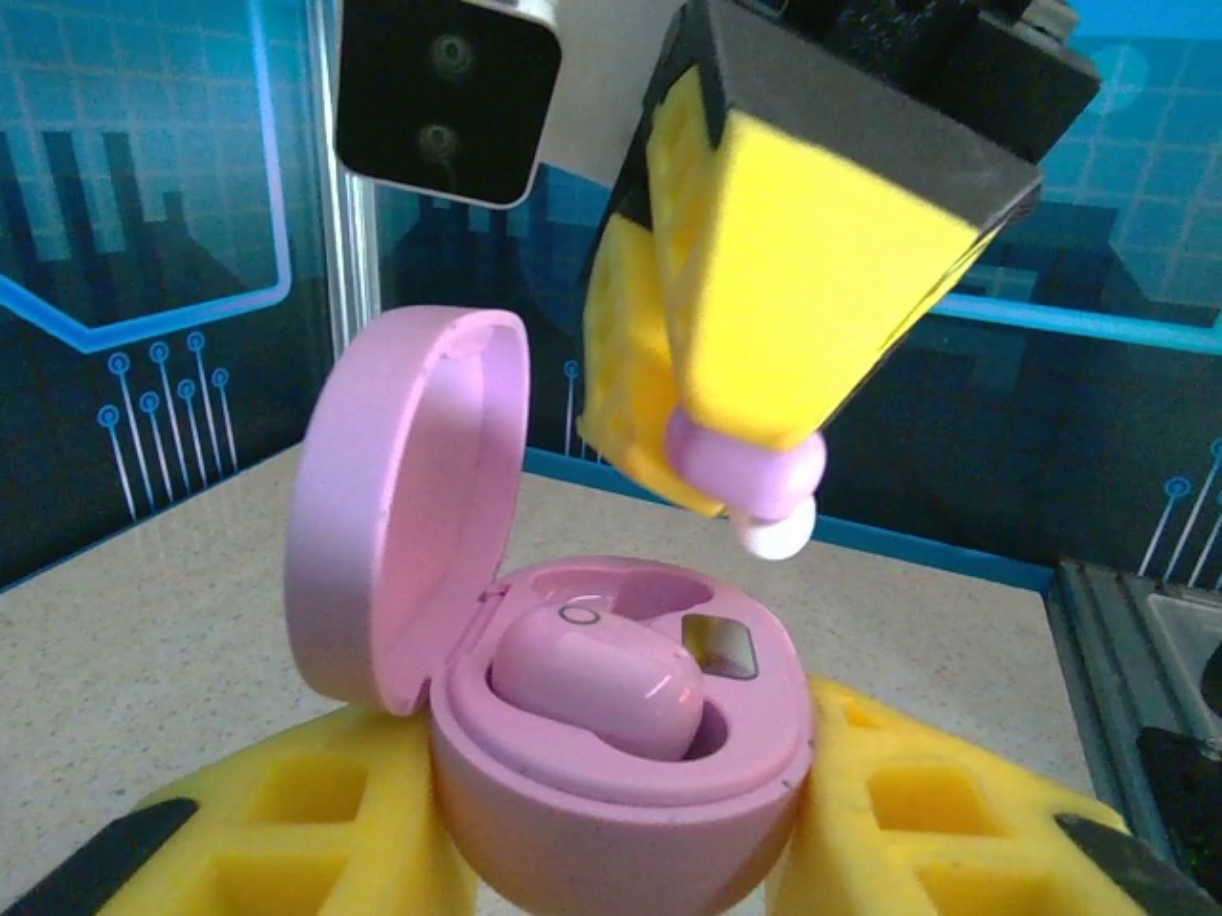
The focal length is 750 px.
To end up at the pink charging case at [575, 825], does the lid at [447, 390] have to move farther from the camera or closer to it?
closer
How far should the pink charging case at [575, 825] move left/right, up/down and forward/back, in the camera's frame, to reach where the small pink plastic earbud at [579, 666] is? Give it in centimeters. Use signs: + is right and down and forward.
[0.0, -1.1, 0.7]
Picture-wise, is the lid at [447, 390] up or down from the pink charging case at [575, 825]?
up
